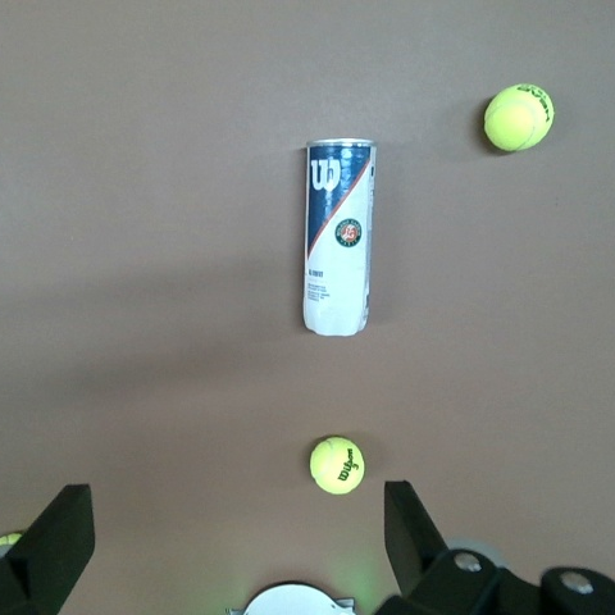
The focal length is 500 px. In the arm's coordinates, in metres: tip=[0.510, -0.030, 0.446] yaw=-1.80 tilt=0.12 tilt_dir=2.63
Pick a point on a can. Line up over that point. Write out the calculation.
Can: pixel (338, 163)
Spot straight below the gripper: (271, 273)
Gap right in the picture ~ 0.072 m
Gap up in the picture ~ 0.125 m
Picture right, in the arm's axes = (cos(yaw), sin(yaw)) = (cos(-1.80), sin(-1.80)) = (-0.227, -0.974)
Picture up, in the arm's axes = (-sin(yaw), cos(yaw)) = (0.974, -0.227)
Move = gap right * picture right + gap up * picture up = 0.072 * (-0.227, -0.974) + 0.125 * (0.974, -0.227) = (0.105, -0.099) m
Target = tip + move = (0.510, -0.030) + (0.105, -0.099) = (0.615, -0.129) m
Length of the move = sqrt(0.105**2 + (-0.099)**2) = 0.144 m
Lined up already (within 0.02 m)? 0.144 >= 0.02, so no
